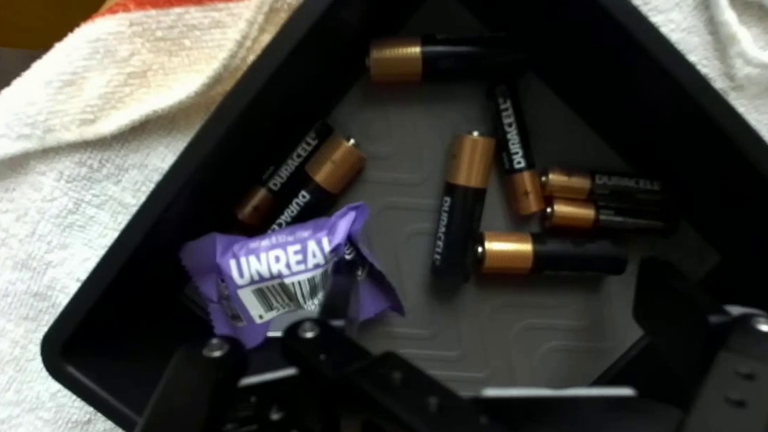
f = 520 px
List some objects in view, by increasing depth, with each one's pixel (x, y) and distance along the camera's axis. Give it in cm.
- purple candy wrapper: [244, 283], 14.9 cm
- black and copper battery: [412, 59], 15.5 cm
- black and copper battery: [339, 160], 16.1 cm
- black and copper battery: [461, 204], 16.5 cm
- black and copper battery: [278, 185], 16.7 cm
- black and copper battery: [496, 252], 16.7 cm
- black and copper battery: [523, 190], 16.8 cm
- black and copper battery: [557, 182], 16.8 cm
- black and copper battery: [559, 213], 16.9 cm

